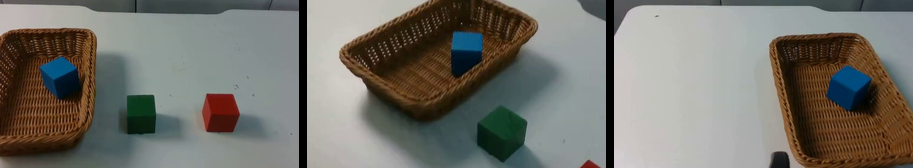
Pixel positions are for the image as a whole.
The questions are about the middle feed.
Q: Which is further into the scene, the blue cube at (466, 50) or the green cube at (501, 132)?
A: The blue cube
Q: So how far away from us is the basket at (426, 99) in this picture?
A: 49.9 cm
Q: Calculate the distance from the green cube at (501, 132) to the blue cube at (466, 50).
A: 16.9 cm
